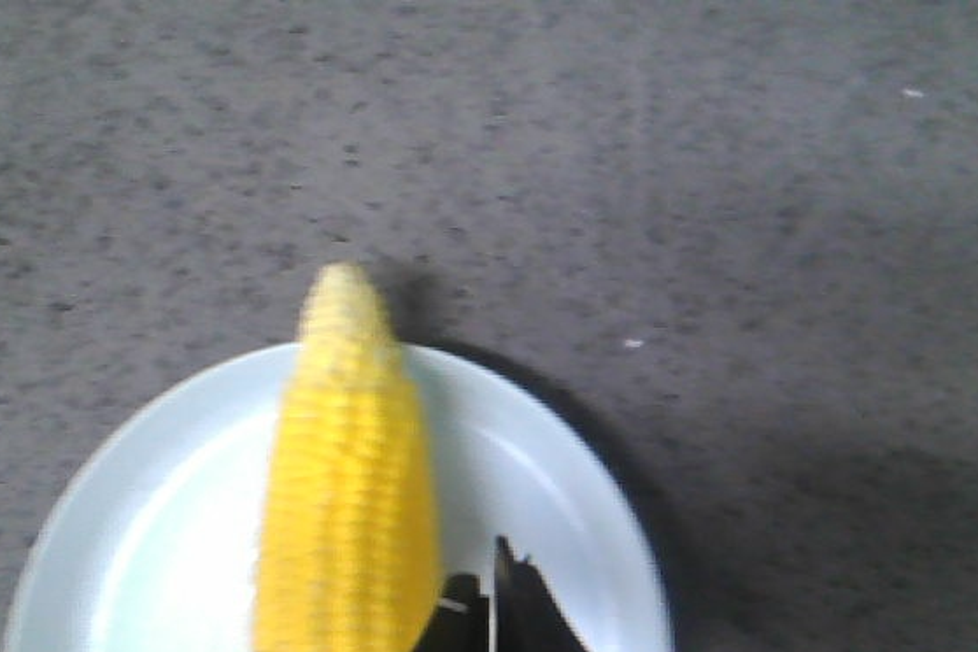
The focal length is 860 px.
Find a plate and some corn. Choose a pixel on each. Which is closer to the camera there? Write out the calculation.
Plate: pixel (125, 649), depth: about 25.6 cm
Corn: pixel (347, 577), depth: about 19.3 cm
Depths: 19.3 < 25.6
Answer: corn
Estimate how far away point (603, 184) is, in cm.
25.0
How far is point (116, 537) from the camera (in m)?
0.255
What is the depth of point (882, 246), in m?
0.236
